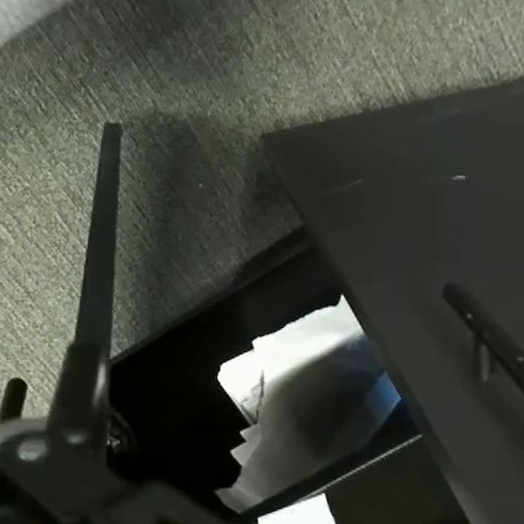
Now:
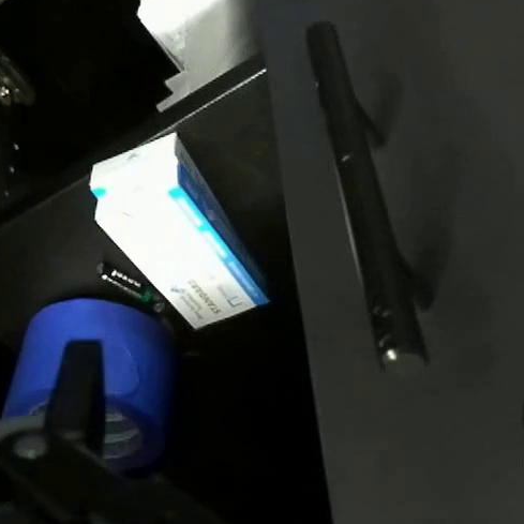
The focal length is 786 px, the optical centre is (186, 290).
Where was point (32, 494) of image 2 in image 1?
on the gripper
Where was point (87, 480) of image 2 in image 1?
on the gripper
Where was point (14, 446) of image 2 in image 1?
on the gripper
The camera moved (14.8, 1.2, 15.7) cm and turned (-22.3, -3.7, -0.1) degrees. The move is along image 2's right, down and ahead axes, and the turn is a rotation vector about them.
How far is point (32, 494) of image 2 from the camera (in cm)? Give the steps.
Match in image 1: it moves with the camera, so can't triangulate
Depth by eye ≈ 10.5 cm
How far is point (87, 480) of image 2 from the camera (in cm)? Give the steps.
Match in image 1: it moves with the camera, so can't triangulate
Depth by eye ≈ 10.5 cm
